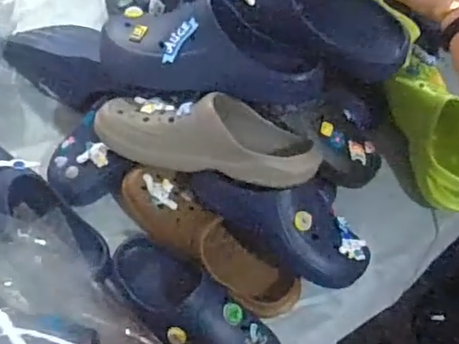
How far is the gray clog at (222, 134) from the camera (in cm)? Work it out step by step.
Edge pixels: (93, 118), (322, 157)
True size ≈ 29.6 cm
Size in pixels = √((322 − 93)² + (157 − 118)²) = 232 px
Focal length ≈ 580 px
Depth = focal length × true size ÷ size in pixels = 580 × 29.6 ÷ 232 = 74.0 cm
